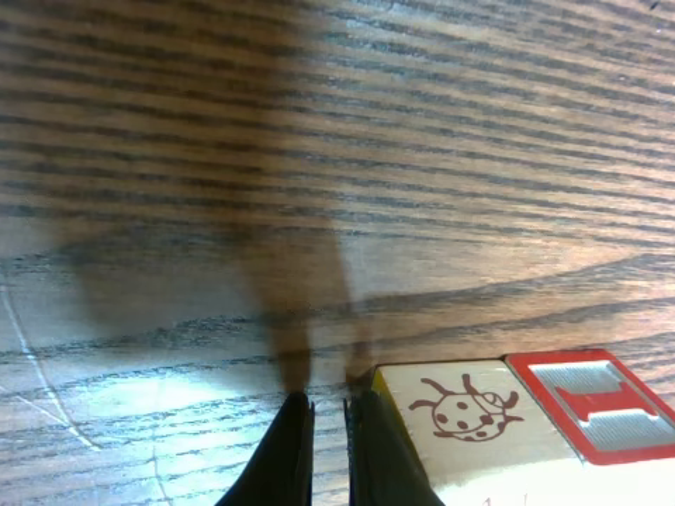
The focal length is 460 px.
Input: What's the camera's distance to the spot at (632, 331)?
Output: 113 millimetres, roughly.
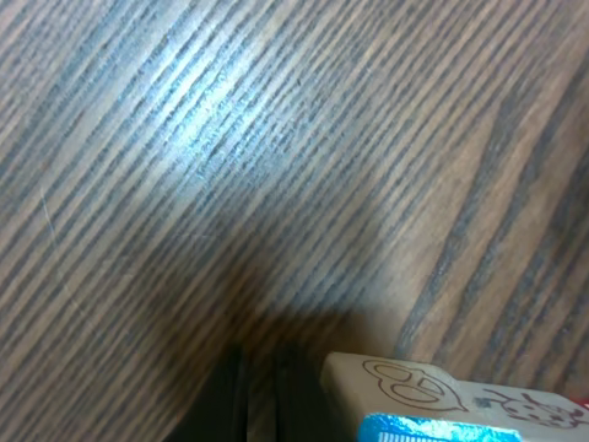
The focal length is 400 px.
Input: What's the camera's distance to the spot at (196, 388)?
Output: 96 millimetres, roughly.
